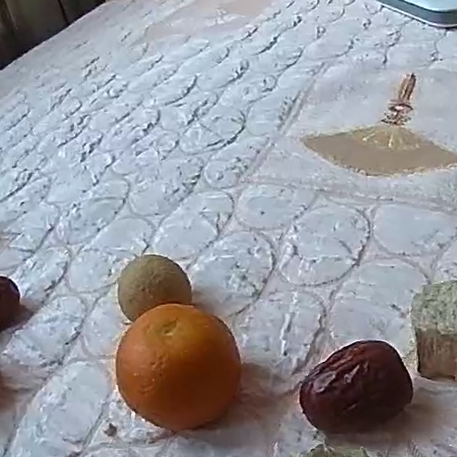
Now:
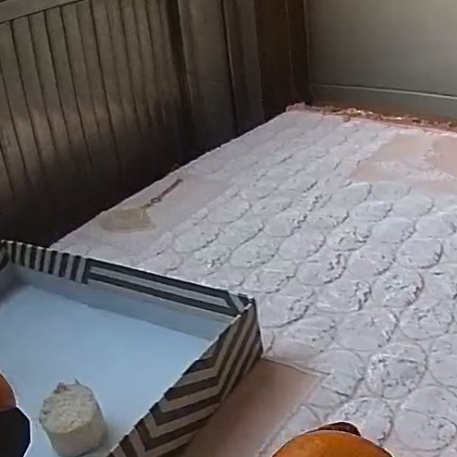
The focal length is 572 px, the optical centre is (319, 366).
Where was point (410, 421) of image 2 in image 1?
[85, 262]
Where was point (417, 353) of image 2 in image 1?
[120, 188]
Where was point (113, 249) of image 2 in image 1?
out of view
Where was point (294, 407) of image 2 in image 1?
out of view
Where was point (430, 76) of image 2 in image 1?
out of view
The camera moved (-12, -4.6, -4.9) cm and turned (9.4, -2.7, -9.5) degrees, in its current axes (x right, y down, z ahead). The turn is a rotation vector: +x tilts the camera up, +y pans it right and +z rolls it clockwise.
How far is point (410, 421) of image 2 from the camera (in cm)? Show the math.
Match in image 1: (85, 262)
Lens distortion: too large to triangulate
Depth ≈ 26.9 cm
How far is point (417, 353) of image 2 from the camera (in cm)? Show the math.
Match in image 1: (120, 188)
Lens distortion: too large to triangulate
Depth ≈ 30.4 cm
